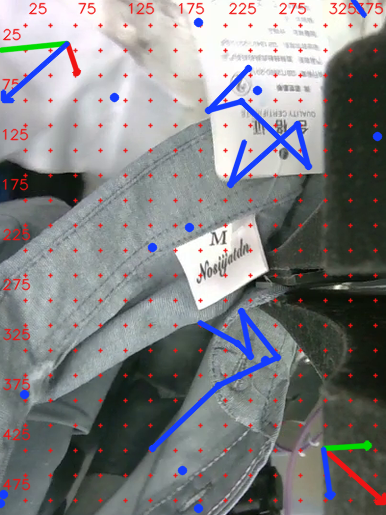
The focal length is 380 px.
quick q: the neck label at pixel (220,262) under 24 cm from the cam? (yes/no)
Yes.
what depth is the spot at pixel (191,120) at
34.4 cm.
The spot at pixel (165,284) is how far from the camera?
12.7 cm.
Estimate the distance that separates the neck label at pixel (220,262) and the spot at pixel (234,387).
5.1 cm.
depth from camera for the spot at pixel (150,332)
12.7 cm.
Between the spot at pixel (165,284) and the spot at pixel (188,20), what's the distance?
26.4 cm.
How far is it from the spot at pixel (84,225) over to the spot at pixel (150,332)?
4.1 cm.
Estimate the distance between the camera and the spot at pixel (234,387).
14.2 cm.
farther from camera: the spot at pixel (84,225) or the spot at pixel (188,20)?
The spot at pixel (188,20).
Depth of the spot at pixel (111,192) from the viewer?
11.7 cm.
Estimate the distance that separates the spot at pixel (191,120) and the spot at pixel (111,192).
25.0 cm.
